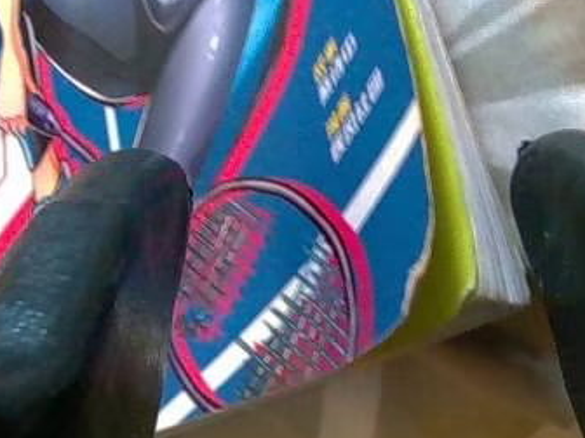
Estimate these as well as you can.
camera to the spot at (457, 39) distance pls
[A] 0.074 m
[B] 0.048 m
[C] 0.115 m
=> C
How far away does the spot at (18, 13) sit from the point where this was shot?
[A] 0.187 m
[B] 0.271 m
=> A
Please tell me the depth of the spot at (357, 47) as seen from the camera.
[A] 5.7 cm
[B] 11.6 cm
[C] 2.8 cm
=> B
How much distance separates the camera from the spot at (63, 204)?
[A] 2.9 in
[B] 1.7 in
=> A
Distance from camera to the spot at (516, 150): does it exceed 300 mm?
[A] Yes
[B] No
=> B
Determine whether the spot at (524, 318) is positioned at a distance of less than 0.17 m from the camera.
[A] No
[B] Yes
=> B
